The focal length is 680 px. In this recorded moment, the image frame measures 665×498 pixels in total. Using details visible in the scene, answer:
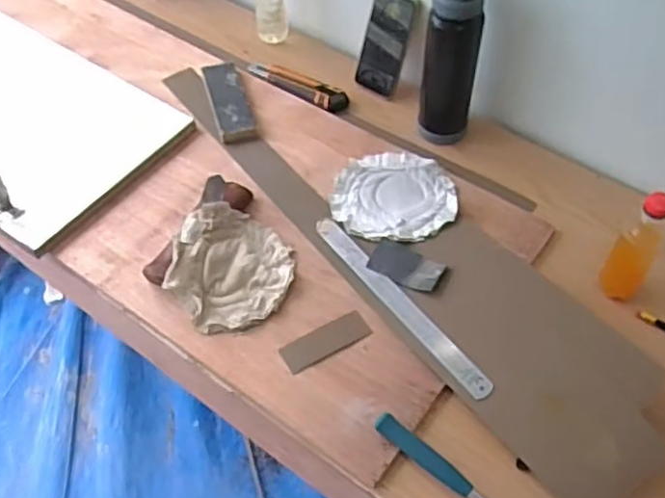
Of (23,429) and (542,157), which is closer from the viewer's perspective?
(542,157)

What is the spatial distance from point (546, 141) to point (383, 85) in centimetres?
28.4

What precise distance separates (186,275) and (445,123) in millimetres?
453

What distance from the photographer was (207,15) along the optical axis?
1313 millimetres

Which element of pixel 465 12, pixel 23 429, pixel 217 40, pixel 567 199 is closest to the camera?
pixel 465 12

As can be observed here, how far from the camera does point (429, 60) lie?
3.279 feet

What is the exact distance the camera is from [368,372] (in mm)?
832

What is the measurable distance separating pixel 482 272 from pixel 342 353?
8.21 inches

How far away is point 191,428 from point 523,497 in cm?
86.4

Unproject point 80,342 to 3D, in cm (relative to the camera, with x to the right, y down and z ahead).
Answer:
(-58.1, 21.6, 157.4)

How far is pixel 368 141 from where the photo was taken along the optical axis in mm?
1080

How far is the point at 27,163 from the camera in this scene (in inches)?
41.27

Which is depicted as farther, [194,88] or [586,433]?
[194,88]

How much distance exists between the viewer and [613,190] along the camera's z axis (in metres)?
1.017

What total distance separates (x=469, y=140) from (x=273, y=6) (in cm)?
41.2

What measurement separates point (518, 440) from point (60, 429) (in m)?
1.044

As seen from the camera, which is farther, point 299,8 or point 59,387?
point 59,387

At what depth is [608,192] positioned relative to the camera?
39.97 inches

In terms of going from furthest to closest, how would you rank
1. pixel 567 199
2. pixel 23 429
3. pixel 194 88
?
pixel 23 429 > pixel 194 88 > pixel 567 199

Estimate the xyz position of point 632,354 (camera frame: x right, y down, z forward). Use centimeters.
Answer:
(33.8, 11.9, 75.9)

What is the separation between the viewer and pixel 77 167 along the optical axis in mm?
1044

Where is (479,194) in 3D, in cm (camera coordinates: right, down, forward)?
(22.1, -8.3, 102.2)

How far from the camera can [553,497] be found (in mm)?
735
